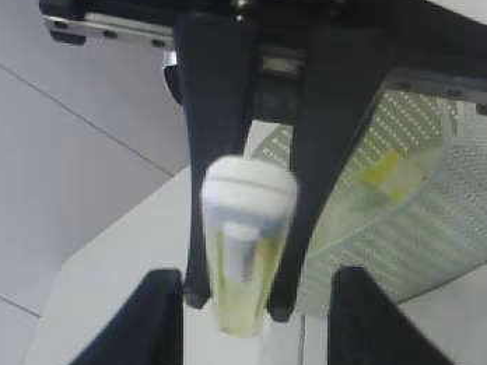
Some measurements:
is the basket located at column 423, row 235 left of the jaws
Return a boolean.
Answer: false
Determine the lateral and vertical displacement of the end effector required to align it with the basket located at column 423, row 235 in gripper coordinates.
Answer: 10.5 centimetres right, 13.2 centimetres down
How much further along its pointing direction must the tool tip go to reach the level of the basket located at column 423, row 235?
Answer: 26.6 centimetres
